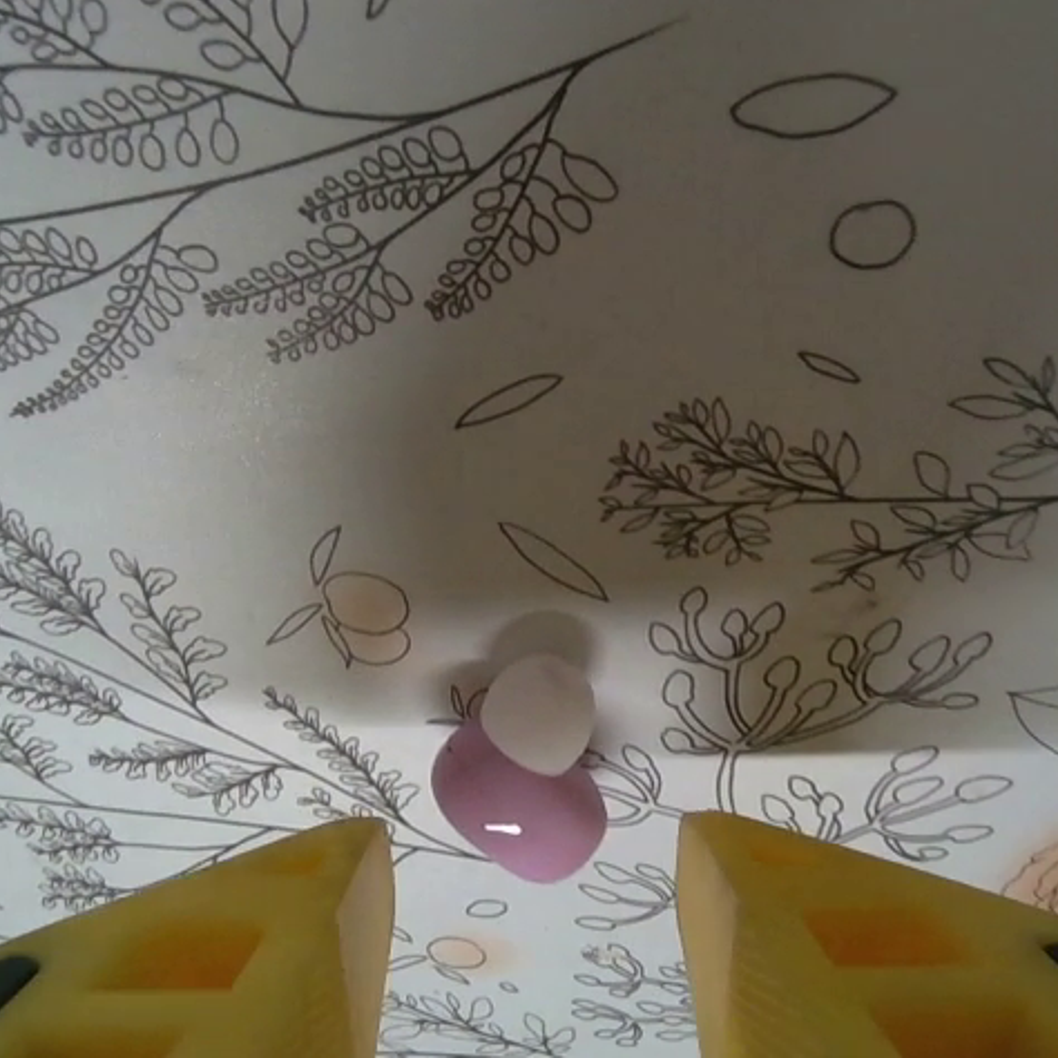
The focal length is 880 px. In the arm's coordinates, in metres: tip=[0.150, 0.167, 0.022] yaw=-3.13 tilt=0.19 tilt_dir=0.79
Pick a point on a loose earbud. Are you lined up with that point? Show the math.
Loose earbud: at (518, 804)
Spot straight below the gripper: (539, 822)
Offset right in the image ≈ -0.002 m
Offset up in the image ≈ 0.001 m
Image right, in the arm's axes = (cos(yaw), sin(yaw)) = (cos(-3.13), sin(-3.13)) = (-1.000, -0.012)
Image up, in the arm's axes = (-sin(yaw), cos(yaw)) = (0.012, -1.000)
Move = offset right · image right + offset up · image up = -0.002 · (-1.000, -0.012) + 0.001 · (0.012, -1.000) = (0.002, -0.001) m
New position = tip + move = (0.150, 0.167) + (0.002, -0.001) = (0.152, 0.166) m
Length of the move = √(0.002² + (-0.001)²) = 0.002 m
Lined up (within 0.02 m)? 0.002 < 0.02, so yes
